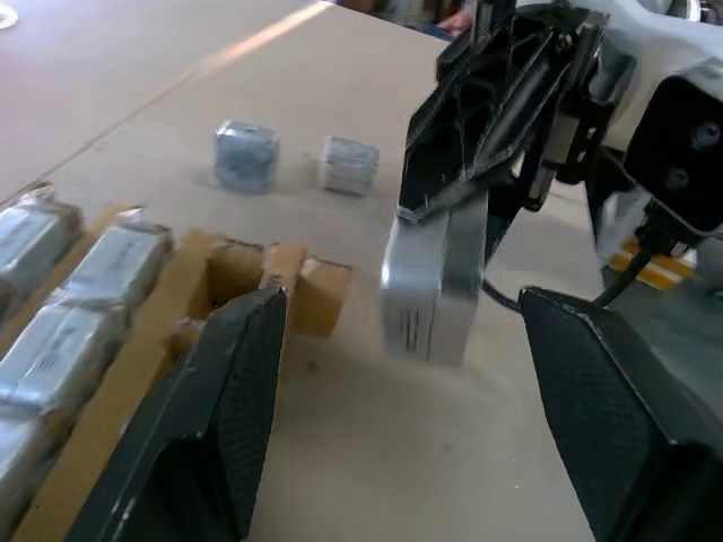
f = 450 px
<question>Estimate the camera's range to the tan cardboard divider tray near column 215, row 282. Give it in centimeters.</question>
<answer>22.0 centimeters.</answer>
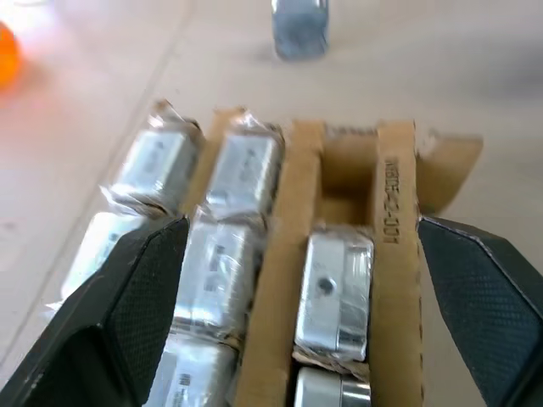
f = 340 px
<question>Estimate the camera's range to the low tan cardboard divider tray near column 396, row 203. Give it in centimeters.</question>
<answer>14.4 centimeters.</answer>
